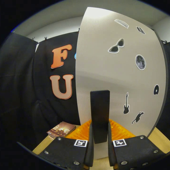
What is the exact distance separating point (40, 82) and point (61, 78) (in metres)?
0.331

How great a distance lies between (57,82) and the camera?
0.811 metres

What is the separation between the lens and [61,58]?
0.769 m

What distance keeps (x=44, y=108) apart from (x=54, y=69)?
0.584 m

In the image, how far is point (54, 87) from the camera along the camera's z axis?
2.724 feet

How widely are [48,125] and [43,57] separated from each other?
3.499 ft

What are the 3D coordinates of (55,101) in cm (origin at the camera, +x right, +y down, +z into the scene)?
(-36.1, 21.0, 85.4)

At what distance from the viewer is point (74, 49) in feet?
2.376

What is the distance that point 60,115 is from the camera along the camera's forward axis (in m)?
0.868

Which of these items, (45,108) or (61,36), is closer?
(61,36)

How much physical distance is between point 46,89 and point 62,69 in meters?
0.345

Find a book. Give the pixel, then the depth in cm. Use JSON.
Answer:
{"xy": [61, 130], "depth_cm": 55.3}

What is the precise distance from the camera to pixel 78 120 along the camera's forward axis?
814 millimetres

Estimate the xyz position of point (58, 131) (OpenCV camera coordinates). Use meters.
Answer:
(-0.259, 0.444, 0.526)

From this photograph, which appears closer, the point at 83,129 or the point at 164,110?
the point at 83,129

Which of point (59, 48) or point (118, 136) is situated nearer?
point (118, 136)

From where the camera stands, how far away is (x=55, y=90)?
2.729 ft

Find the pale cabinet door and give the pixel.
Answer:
(113, 75)

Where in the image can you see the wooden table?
[160,139]

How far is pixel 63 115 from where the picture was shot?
85.6cm
